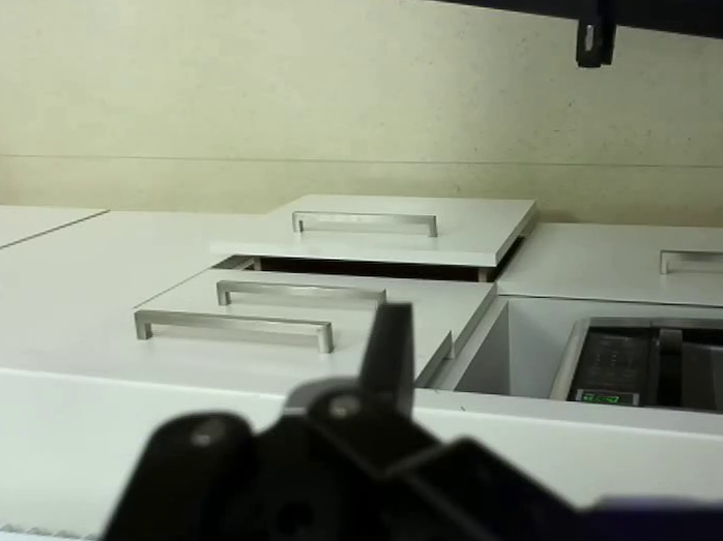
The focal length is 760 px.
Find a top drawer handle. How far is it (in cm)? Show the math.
Pixel: (308, 221)
Edge pixels: (292, 220), (436, 226)
Apparent size = √((436 − 292)² + (226 − 220)²) = 144 px
True size ≈ 23.4 cm
Distance from the camera = focal length × true size ÷ apparent size = 760 × 23.4 ÷ 144 = 123.5 cm
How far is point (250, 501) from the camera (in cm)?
10.8
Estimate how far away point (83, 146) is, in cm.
171.6
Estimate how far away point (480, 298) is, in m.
1.03
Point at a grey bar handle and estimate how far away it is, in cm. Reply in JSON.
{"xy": [271, 330], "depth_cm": 84.2}
